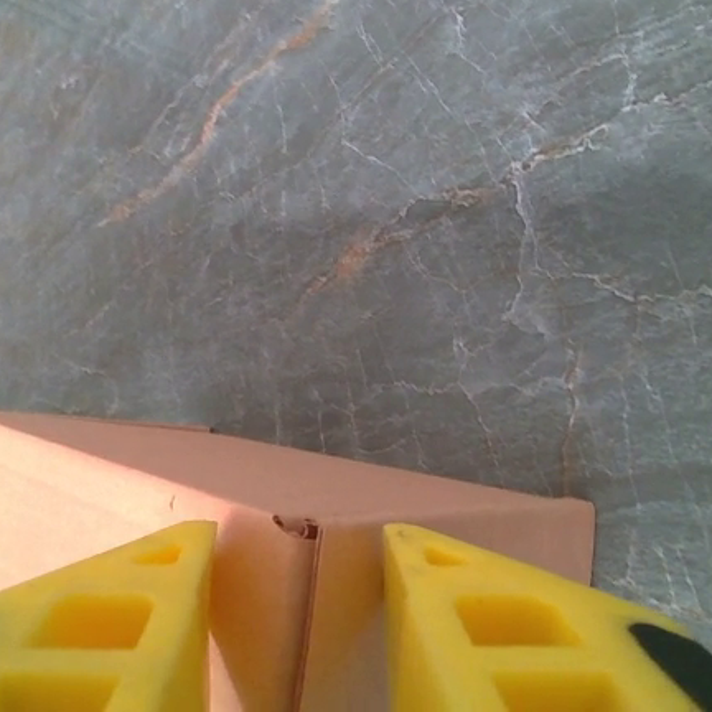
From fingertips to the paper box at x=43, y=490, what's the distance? 72 mm
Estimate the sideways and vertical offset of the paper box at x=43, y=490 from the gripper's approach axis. 57 mm left, then 23 mm down
